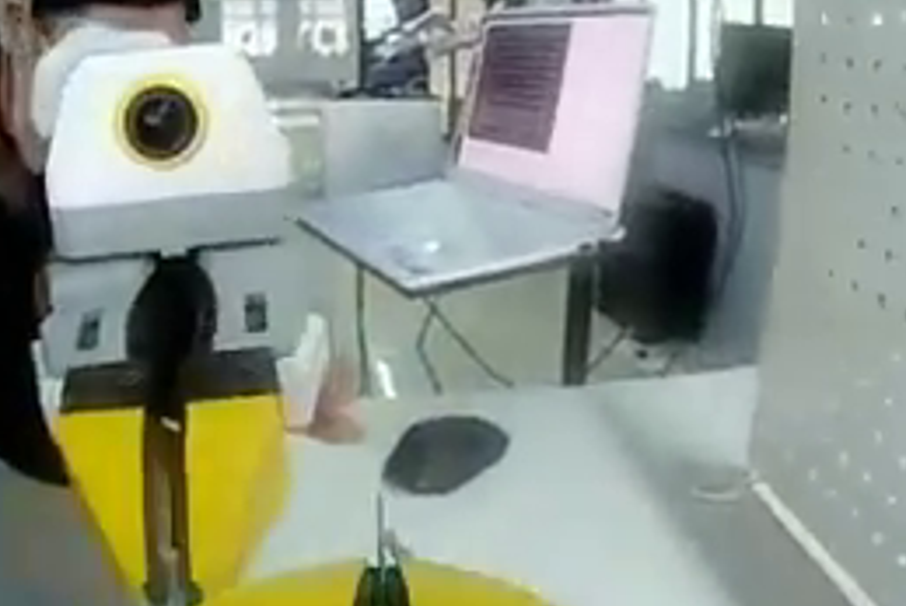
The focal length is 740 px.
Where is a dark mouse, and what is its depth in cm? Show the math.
Pixel: (442, 453)
Endpoints: (390, 455), (505, 455)
Size in the image = 505 - 390 = 115 px
True size ≈ 8.7 cm
Distance = focal length · true size / size in the image = 740 · 8.7 / 115 = 56.0 cm
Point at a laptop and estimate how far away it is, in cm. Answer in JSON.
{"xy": [519, 141], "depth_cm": 89.5}
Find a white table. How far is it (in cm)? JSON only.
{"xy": [676, 513], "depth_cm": 44.7}
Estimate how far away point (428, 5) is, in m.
5.035
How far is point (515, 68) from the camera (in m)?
0.924
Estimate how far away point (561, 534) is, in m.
0.441
